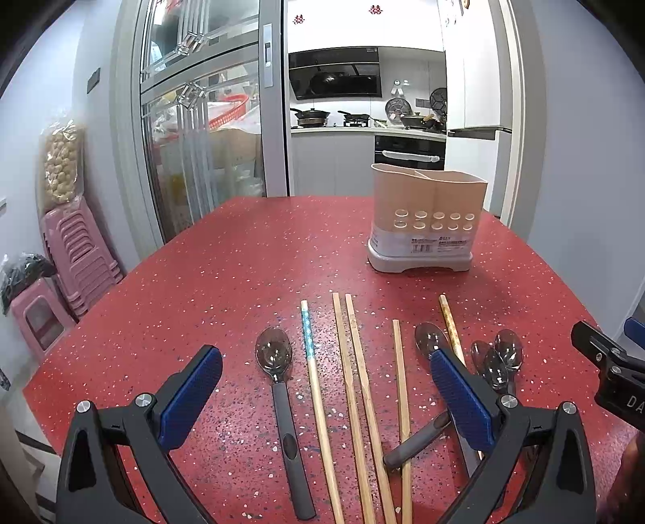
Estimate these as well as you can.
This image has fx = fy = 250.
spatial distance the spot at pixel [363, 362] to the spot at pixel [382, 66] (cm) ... 261.0
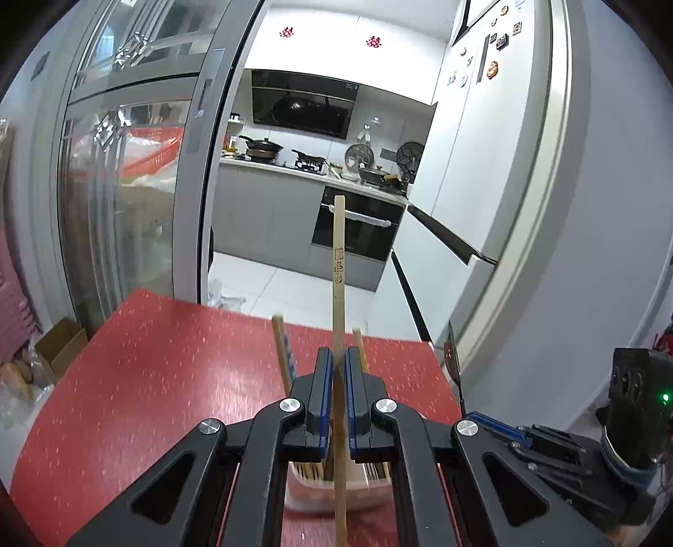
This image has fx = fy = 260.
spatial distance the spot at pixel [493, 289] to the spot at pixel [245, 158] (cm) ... 202.4
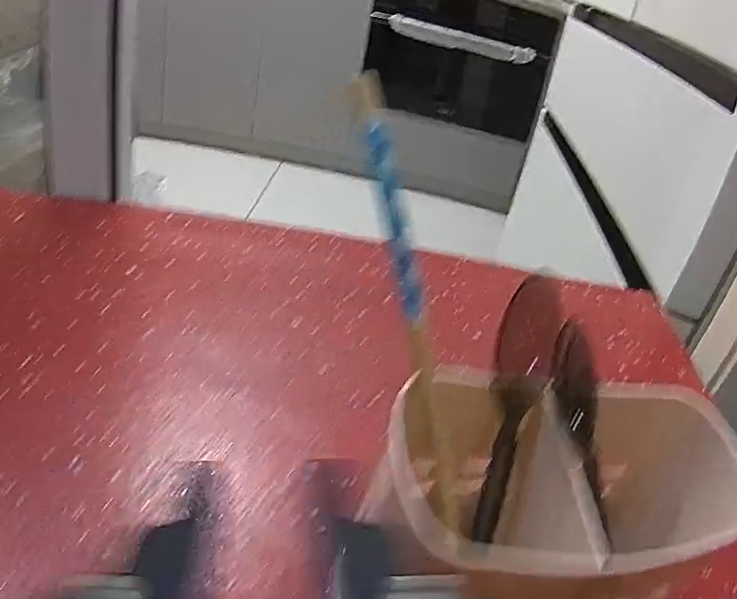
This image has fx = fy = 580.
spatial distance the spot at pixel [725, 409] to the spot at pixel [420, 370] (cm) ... 46.6
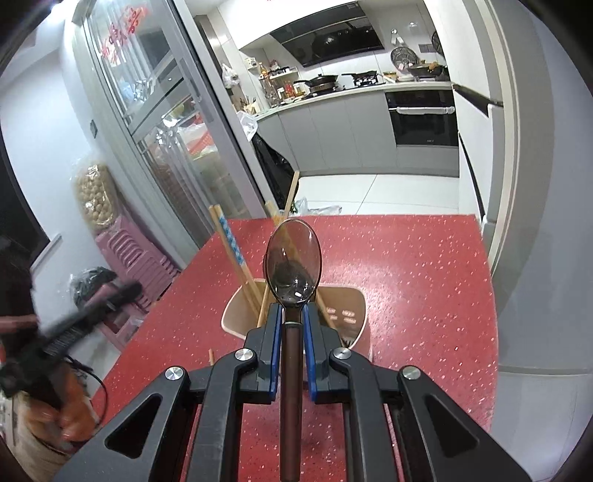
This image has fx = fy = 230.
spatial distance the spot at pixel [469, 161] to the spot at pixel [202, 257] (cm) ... 99.9
